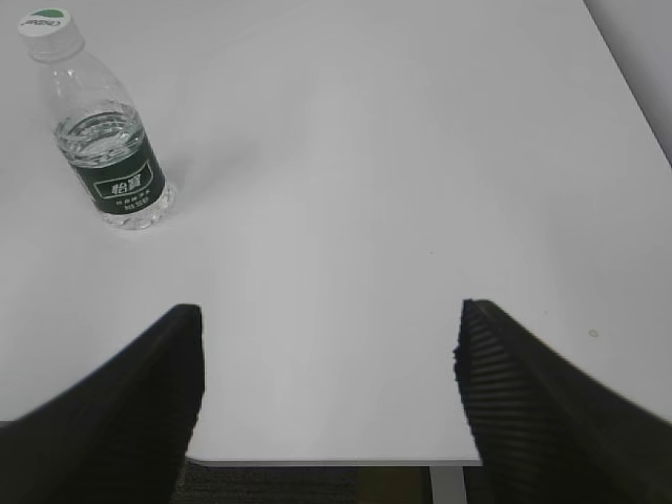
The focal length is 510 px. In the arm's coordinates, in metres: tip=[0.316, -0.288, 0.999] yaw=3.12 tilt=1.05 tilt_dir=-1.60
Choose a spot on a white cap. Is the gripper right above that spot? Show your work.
White cap: at (53, 37)
Where the gripper would land: (325, 503)
Gap right in the image ≈ -0.160 m
Gap up in the image ≈ 0.227 m
Image right, in the arm's axes = (cos(yaw), sin(yaw)) = (cos(3.12), sin(3.12)) = (-1.000, 0.022)
Image up, in the arm's axes = (-sin(yaw), cos(yaw)) = (-0.022, -1.000)
Move = gap right × image right + gap up × image up = -0.160 × (-1.000, 0.022) + 0.227 × (-0.022, -1.000) = (0.155, -0.231) m
Goal = tip + move = (0.316, -0.288) + (0.155, -0.231) = (0.471, -0.519) m
Distance to move = √(0.155² + (-0.231)²) = 0.278 m
Lined up (within 0.02 m)? 0.278 ≥ 0.02, so no
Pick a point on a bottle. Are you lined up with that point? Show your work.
Bottle: at (97, 125)
Where the gripper would land: (325, 503)
Gap right in the image ≈ -0.155 m
Gap up in the image ≈ 0.220 m
Image right, in the arm's axes = (cos(yaw), sin(yaw)) = (cos(3.12), sin(3.12)) = (-1.000, 0.022)
Image up, in the arm's axes = (-sin(yaw), cos(yaw)) = (-0.022, -1.000)
Move = gap right × image right + gap up × image up = -0.155 × (-1.000, 0.022) + 0.220 × (-0.022, -1.000) = (0.150, -0.223) m
Goal = tip + move = (0.316, -0.288) + (0.150, -0.223) = (0.466, -0.511) m
Distance to move = √(0.150² + (-0.223)²) = 0.269 m
Lined up (within 0.02 m)? 0.269 ≥ 0.02, so no
